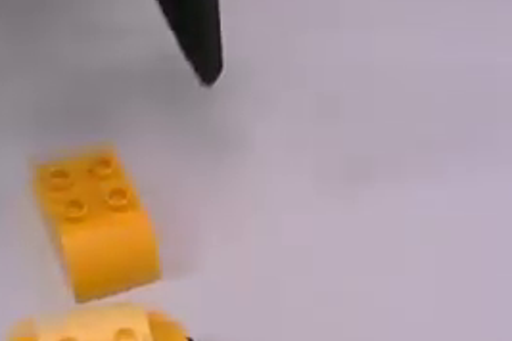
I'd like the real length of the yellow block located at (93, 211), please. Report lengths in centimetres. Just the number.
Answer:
5.4
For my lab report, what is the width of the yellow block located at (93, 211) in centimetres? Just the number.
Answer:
3.3
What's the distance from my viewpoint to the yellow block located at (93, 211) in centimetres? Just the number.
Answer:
26.7
